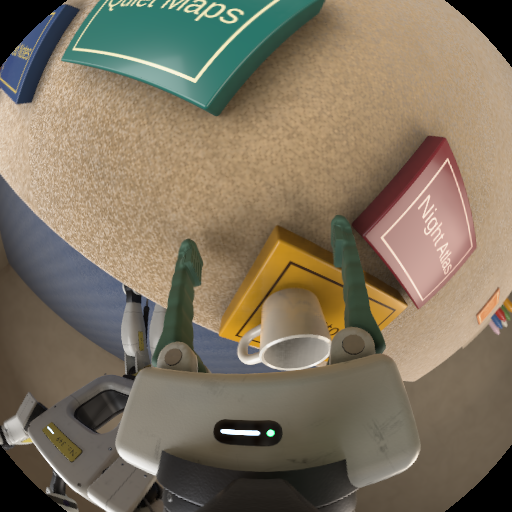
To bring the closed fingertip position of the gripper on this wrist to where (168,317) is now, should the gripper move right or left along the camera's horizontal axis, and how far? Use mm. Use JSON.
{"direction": "left", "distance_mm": 57}

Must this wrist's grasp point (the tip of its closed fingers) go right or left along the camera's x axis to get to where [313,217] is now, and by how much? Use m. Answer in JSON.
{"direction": "right", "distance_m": 0.051}

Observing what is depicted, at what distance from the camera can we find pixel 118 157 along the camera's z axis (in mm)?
149

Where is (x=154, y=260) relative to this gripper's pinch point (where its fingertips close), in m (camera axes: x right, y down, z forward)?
(-0.134, 0.020, 0.041)

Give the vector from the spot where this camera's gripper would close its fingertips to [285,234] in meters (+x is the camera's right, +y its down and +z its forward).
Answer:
(0.020, -0.006, -0.002)

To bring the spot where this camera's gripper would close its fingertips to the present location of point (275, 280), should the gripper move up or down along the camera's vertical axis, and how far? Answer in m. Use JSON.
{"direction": "down", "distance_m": 0.037}

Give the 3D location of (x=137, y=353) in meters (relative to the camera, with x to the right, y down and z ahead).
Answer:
(-0.526, 0.433, 0.661)

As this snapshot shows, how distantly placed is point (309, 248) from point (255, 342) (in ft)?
0.49

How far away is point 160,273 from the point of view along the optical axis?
22.8 centimetres

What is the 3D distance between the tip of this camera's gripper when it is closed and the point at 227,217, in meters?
0.04

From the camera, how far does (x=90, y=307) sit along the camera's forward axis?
1.79 meters

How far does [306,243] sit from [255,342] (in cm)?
15.0

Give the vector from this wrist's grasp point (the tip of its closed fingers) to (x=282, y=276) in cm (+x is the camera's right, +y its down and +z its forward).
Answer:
(1.8, 3.3, 0.3)

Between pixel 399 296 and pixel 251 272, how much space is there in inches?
8.27

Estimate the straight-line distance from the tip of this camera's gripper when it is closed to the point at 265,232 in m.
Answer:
0.02

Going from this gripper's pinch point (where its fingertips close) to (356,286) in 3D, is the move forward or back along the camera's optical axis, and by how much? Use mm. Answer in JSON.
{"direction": "back", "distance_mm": 85}

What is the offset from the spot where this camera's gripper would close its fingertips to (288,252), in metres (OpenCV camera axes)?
(0.021, 0.011, -0.011)

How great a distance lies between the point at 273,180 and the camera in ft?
0.54

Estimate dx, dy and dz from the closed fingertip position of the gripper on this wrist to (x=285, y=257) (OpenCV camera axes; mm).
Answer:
(19, 15, -8)

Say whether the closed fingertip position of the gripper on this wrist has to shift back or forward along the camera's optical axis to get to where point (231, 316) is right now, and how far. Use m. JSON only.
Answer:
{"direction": "forward", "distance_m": 0.037}
